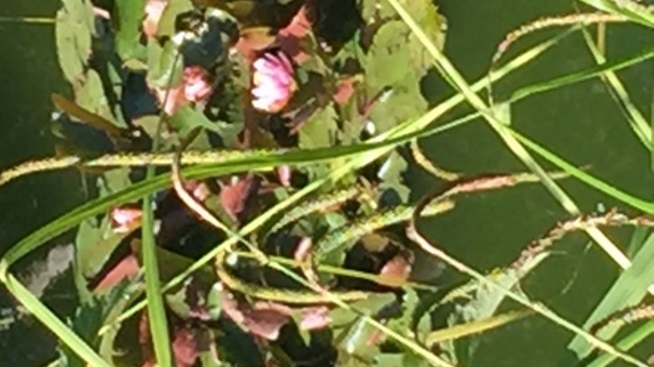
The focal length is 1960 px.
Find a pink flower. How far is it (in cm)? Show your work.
Location: (272, 81)
Opposite edges: (267, 111), (276, 52)
Size in the image = sqrt((276 - 267)^2 + (111 - 52)^2) = 60 px
Physical size: about 12.5 cm
Depth = focal length * physical size / size in the image = 1960 * 12.5 / 60 = 408.3 cm
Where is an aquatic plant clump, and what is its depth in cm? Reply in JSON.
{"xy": [232, 92], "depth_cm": 420.1}
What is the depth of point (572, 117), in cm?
415.5
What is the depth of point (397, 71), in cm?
411.6
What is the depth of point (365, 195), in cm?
400.3
